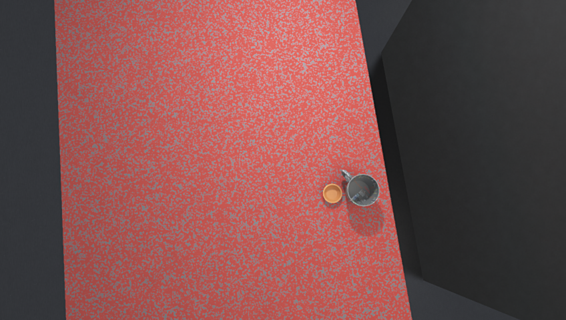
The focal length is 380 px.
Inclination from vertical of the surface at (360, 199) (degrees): 89°
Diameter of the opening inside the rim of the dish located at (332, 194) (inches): 2 inches
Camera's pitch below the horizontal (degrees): 81°
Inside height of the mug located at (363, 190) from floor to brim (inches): 3 inches
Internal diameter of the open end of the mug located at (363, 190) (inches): 3 inches
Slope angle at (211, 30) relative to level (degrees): 0°
